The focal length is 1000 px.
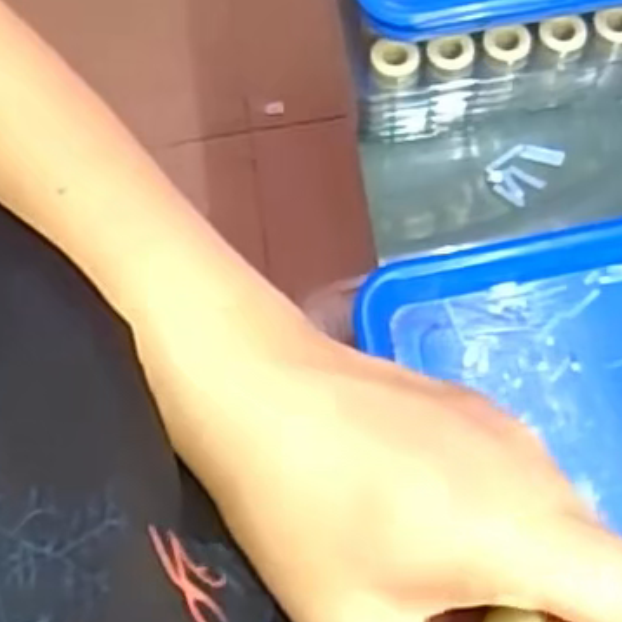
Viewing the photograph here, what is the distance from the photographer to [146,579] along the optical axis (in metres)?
0.226

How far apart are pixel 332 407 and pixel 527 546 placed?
59mm

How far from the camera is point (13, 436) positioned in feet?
0.648

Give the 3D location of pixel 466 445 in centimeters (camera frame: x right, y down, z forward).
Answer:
(4.1, 3.4, 26.9)

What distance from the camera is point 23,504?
0.197m

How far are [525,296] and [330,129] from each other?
2.703 feet

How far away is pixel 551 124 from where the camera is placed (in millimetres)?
595

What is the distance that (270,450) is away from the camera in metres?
0.268

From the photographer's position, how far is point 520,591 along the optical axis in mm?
258

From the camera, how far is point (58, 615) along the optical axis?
201 mm

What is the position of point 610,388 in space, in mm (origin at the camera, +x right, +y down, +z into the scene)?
(164, 41, 553)

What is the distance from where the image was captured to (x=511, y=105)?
58.6cm

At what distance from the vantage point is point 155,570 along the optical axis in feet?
0.754

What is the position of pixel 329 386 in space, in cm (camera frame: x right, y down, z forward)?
(0.5, 1.9, 27.7)
